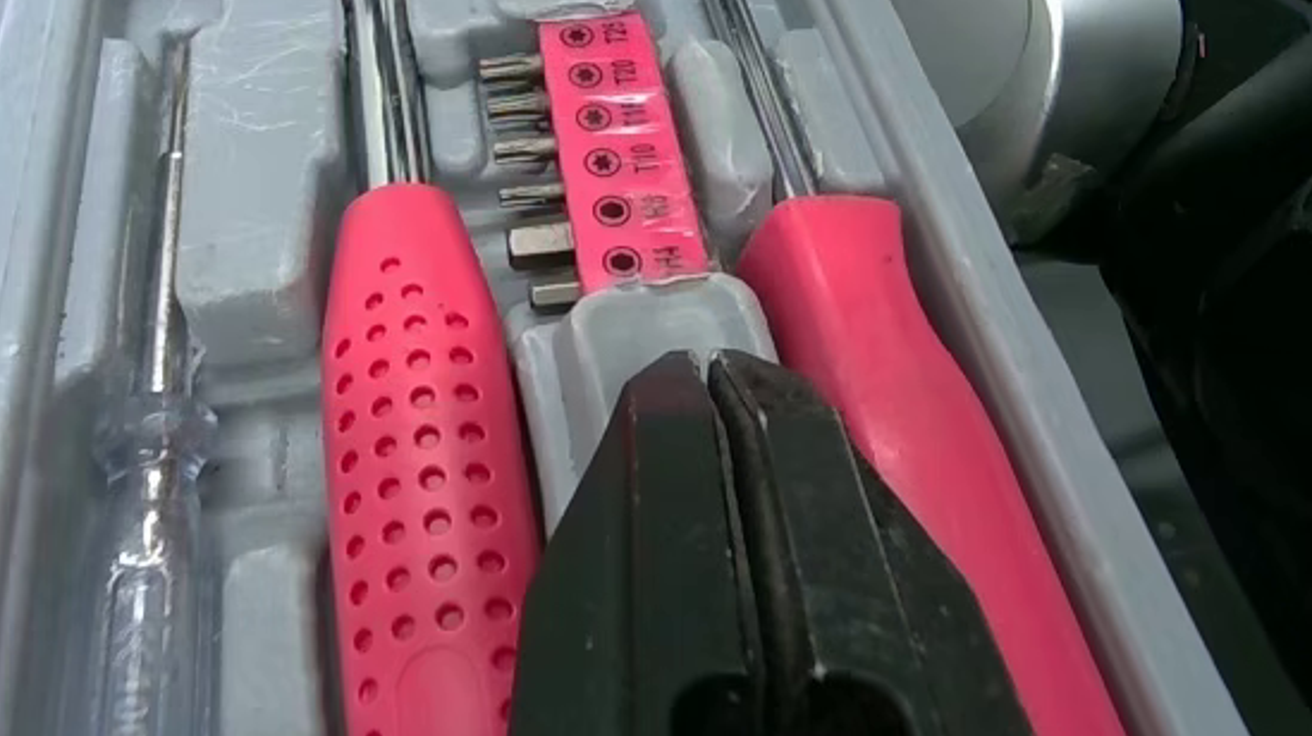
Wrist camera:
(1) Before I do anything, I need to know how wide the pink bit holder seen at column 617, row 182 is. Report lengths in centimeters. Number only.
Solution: 1.6
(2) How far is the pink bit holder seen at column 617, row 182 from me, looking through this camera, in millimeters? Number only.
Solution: 119
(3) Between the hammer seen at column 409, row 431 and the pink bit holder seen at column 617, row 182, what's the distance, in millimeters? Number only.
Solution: 41
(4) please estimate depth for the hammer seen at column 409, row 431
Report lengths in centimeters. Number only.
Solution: 9.9
